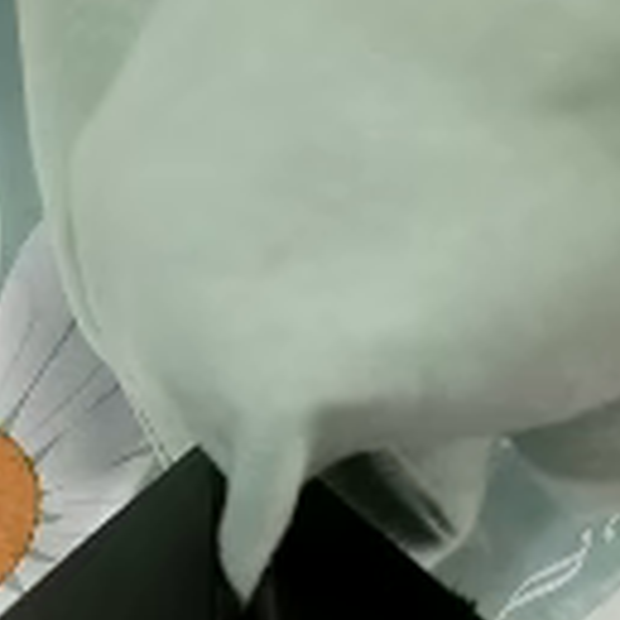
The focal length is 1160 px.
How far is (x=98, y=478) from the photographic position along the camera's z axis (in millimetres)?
211

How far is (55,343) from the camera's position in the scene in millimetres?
199

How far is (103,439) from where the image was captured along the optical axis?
0.686ft

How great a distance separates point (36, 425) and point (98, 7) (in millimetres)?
74

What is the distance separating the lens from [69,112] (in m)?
0.180

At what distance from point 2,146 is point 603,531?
17.2 cm

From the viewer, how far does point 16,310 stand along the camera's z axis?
0.195 metres

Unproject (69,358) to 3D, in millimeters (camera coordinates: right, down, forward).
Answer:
(-42, 8, 201)

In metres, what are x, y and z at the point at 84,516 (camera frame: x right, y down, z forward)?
(-0.042, 0.038, 0.212)

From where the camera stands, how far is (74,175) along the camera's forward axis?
18.2cm

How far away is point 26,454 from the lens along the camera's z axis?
0.666 ft

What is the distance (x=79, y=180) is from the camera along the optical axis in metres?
0.181

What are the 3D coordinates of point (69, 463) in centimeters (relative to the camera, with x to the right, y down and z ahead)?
(-4.4, 2.8, 20.8)

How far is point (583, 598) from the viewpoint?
284mm
